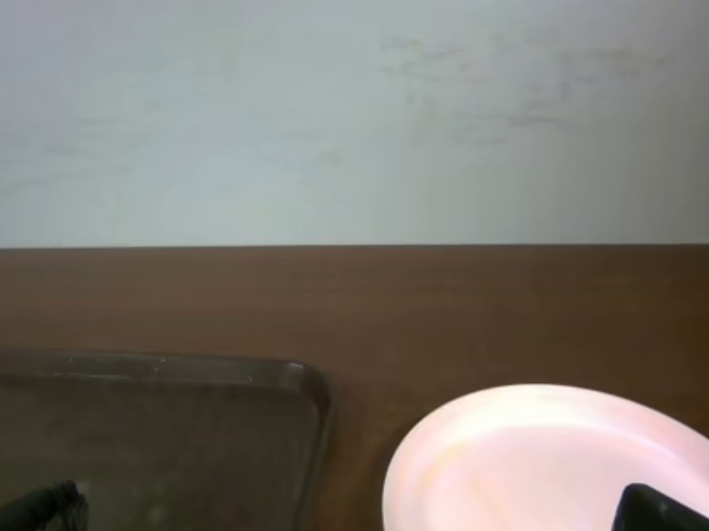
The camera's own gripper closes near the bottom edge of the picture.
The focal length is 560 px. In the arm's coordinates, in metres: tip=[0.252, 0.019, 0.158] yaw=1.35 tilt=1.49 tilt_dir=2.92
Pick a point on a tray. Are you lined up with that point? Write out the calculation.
Tray: at (185, 437)
Where the gripper would land, going straight down: below the image
Offset right in the image ≈ -0.114 m
Offset up in the image ≈ 0.208 m
Image right, in the arm's axes = (cos(yaw), sin(yaw)) = (cos(1.35), sin(1.35)) = (0.219, 0.976)
Image up, in the arm's axes = (-sin(yaw), cos(yaw)) = (-0.976, 0.219)
Move = offset right × image right + offset up × image up = -0.114 × (0.219, 0.976) + 0.208 × (-0.976, 0.219) = (-0.228, -0.066) m
Target = tip + move = (0.252, 0.019) + (-0.228, -0.066) = (0.024, -0.047) m
Distance to move = √((-0.228)² + (-0.066)²) = 0.237 m
Lined up (within 0.02 m)? 0.237 ≥ 0.02, so no
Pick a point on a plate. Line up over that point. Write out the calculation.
Plate: at (512, 468)
Where the gripper would land, going straight down: below the image
Offset right in the image ≈ 0.086 m
Offset up in the image ≈ 0.166 m
Image right, in the arm's axes = (cos(yaw), sin(yaw)) = (cos(1.35), sin(1.35)) = (0.219, 0.976)
Image up, in the arm's axes = (-sin(yaw), cos(yaw)) = (-0.976, 0.219)
Move = offset right × image right + offset up × image up = 0.086 × (0.219, 0.976) + 0.166 × (-0.976, 0.219) = (-0.143, 0.120) m
Target = tip + move = (0.252, 0.019) + (-0.143, 0.120) = (0.109, 0.139) m
Distance to move = √((-0.143)² + 0.120²) = 0.187 m
Lined up before moving (within 0.02 m)? 0.187 ≥ 0.02, so no
